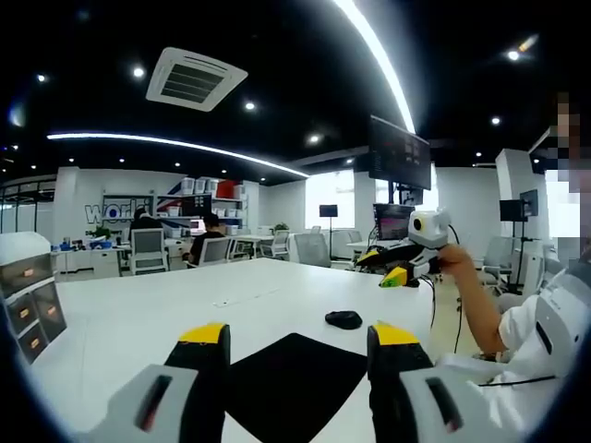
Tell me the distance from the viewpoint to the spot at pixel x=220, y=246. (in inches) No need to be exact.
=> 83 in.
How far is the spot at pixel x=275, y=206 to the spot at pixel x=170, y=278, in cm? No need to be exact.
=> 579 cm.
